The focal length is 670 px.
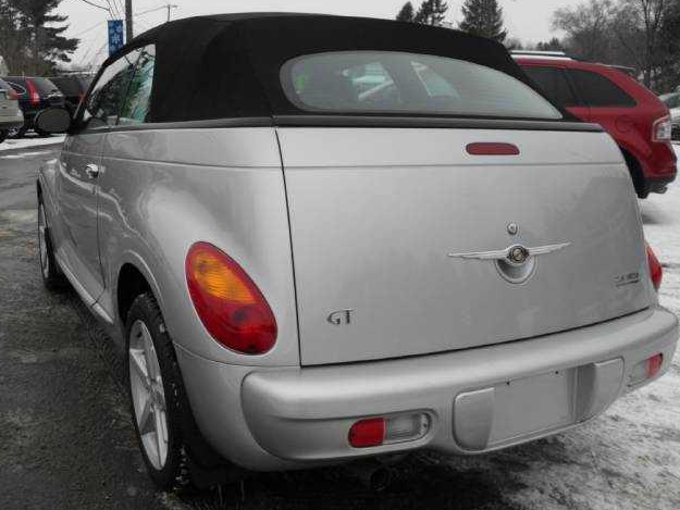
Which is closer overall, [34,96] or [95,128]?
[95,128]

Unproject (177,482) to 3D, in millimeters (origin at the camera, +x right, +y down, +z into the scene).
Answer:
(-517, 725, 2132)

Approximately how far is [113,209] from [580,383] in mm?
1764

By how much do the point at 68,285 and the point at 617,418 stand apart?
3515 millimetres

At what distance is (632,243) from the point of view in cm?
221

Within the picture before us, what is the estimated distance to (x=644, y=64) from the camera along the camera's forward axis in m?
52.3

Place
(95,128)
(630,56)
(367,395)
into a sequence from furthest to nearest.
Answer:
(630,56) → (95,128) → (367,395)

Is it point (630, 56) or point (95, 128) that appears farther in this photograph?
point (630, 56)

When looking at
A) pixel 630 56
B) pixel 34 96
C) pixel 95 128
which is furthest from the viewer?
pixel 630 56

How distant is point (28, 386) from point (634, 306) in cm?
262

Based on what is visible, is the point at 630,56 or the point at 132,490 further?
the point at 630,56

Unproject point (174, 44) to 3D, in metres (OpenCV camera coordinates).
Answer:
(-0.63, -0.80, 2.54)

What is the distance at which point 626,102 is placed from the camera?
22.6 feet

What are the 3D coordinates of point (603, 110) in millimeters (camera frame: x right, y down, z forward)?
(2711, -1490, 6890)

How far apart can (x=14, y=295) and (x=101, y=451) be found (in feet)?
7.77

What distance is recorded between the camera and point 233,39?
2.25m

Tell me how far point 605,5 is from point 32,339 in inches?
2960

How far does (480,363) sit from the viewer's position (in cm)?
185

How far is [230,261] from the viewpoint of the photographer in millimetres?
1802

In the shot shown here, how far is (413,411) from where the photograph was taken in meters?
1.75

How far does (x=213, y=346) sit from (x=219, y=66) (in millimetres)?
969

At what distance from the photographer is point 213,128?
1.98m

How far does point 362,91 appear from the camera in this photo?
2.27m
